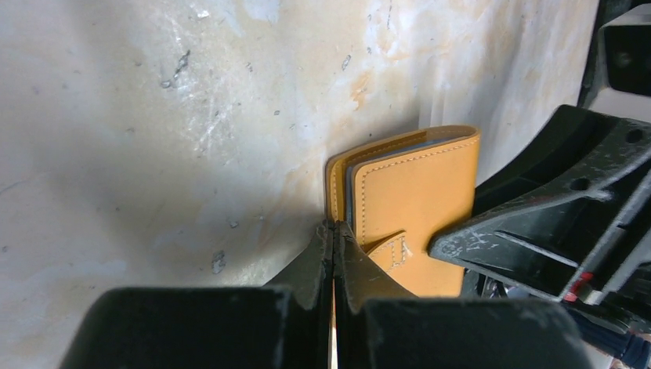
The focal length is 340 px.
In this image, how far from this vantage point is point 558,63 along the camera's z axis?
30.8cm

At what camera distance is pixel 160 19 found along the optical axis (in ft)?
0.27

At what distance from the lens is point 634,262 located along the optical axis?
0.17 meters

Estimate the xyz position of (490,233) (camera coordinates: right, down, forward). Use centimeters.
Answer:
(8.6, 2.5, 17.2)

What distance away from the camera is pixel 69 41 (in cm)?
7.2

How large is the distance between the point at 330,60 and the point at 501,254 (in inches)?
5.38

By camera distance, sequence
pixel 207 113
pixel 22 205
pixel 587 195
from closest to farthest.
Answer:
1. pixel 22 205
2. pixel 207 113
3. pixel 587 195

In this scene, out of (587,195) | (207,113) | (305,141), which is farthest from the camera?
(587,195)

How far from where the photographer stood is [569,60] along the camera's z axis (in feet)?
1.09

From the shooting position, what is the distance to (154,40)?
0.08m

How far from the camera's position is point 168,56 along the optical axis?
0.09 m

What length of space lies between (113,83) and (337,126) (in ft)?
0.26

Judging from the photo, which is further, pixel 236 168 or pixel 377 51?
pixel 377 51

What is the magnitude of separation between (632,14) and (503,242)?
14.4 cm

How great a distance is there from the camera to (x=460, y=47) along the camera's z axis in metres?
0.18

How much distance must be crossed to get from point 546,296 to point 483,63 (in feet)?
0.46

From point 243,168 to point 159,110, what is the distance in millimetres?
32

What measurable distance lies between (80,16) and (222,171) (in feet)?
0.17

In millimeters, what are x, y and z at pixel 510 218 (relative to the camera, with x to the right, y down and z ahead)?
(95, 18, 170)

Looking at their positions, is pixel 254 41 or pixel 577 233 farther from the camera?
pixel 577 233

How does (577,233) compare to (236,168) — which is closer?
(236,168)

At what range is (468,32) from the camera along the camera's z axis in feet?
0.59

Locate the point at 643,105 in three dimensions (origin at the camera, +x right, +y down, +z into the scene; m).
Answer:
(0.182, -0.045, 0.187)
